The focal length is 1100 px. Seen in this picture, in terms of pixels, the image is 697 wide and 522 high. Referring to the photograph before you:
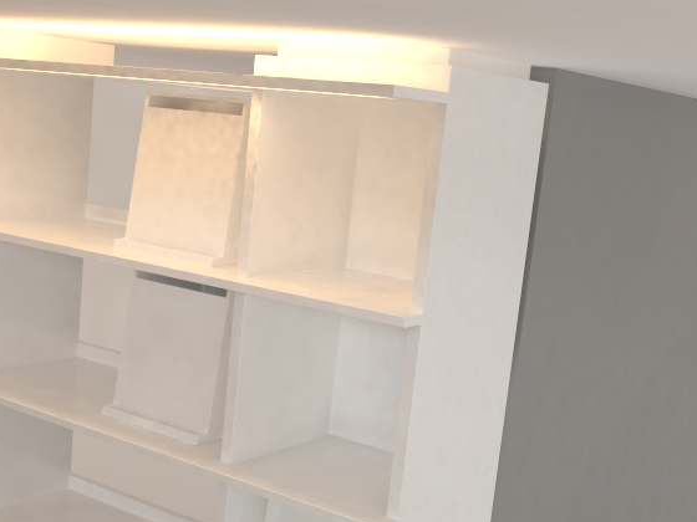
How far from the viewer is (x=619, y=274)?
2.35 m

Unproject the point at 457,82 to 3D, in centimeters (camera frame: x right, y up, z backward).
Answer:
(16, 26, -165)

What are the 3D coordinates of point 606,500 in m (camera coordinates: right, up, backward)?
(0.59, -0.55, -2.53)

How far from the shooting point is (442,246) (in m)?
1.69

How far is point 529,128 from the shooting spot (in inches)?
73.8

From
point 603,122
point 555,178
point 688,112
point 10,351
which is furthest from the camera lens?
point 688,112

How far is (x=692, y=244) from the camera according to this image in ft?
9.00

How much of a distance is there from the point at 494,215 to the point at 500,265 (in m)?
0.10

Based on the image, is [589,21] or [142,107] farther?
[142,107]

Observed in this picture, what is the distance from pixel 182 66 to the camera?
139 inches

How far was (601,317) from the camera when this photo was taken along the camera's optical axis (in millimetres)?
2306

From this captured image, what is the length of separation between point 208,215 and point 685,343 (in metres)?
1.42

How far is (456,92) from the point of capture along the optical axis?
165 centimetres

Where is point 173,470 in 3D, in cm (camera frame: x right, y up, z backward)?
(-83, -99, -515)

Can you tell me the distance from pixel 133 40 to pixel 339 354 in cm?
76

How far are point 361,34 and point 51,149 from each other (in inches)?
42.8

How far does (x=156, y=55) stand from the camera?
9.37 ft

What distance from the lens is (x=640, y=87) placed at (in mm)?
2269

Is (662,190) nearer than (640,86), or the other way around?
(640,86)

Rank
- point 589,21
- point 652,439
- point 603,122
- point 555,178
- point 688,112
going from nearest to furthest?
1. point 589,21
2. point 555,178
3. point 603,122
4. point 688,112
5. point 652,439

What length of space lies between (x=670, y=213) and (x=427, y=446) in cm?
108

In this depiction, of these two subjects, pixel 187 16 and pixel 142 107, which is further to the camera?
pixel 142 107

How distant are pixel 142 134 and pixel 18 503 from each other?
3.14 feet
